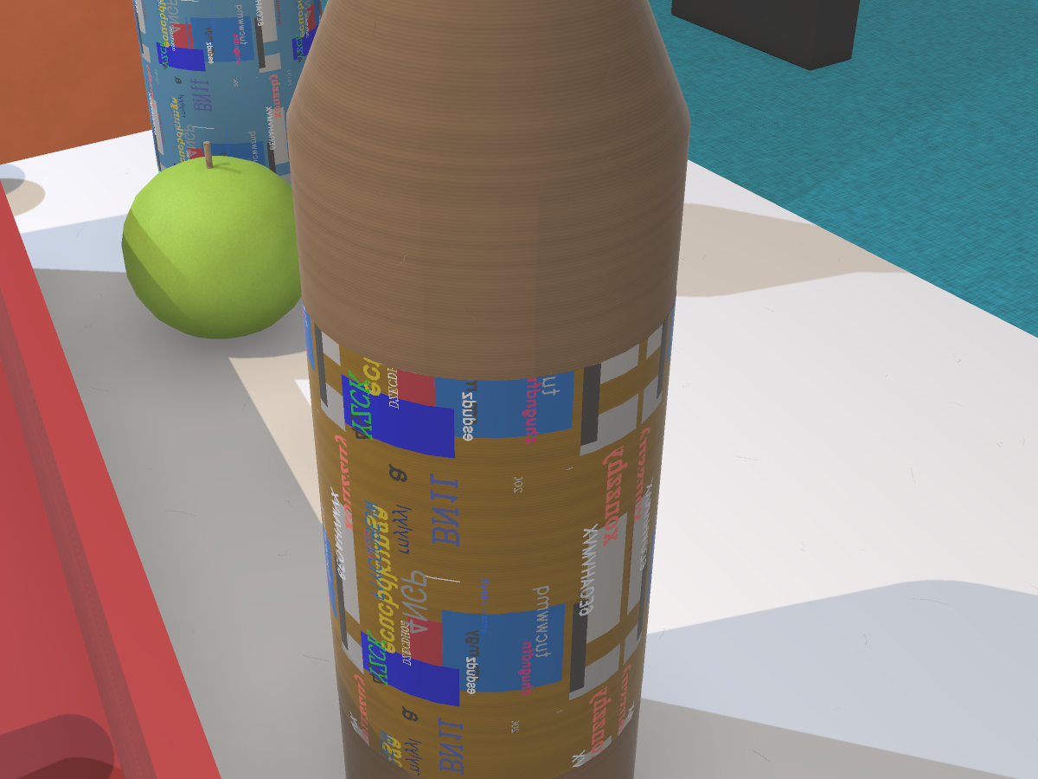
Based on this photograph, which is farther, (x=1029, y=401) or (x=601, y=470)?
(x=1029, y=401)

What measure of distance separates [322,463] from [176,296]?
0.244m

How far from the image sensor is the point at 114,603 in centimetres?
23.4

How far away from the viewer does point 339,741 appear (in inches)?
14.30

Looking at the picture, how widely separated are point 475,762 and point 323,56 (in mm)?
157

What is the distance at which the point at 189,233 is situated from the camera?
492mm

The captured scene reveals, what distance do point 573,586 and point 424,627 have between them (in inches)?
1.27

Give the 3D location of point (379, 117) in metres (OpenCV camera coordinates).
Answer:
(-0.023, -0.045, 0.222)

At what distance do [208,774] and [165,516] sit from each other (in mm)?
251

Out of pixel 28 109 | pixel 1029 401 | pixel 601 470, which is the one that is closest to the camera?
pixel 601 470

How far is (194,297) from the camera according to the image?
0.499 metres

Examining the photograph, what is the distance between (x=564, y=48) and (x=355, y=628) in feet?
0.453

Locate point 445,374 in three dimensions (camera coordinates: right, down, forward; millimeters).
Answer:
(-13, -3, 240)

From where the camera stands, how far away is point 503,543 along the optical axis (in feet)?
0.857

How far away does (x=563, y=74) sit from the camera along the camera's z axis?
0.219 meters

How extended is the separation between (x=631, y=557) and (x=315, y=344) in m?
0.081

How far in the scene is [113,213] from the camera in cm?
63.0

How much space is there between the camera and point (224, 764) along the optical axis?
0.356 m

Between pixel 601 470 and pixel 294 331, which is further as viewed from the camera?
pixel 294 331

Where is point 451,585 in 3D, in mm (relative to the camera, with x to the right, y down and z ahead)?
(-14, 39, 268)

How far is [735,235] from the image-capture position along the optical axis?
617mm

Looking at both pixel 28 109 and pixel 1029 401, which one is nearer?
pixel 1029 401

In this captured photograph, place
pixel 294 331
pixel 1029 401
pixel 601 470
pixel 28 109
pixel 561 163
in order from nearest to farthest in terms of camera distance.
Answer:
pixel 561 163, pixel 601 470, pixel 1029 401, pixel 294 331, pixel 28 109
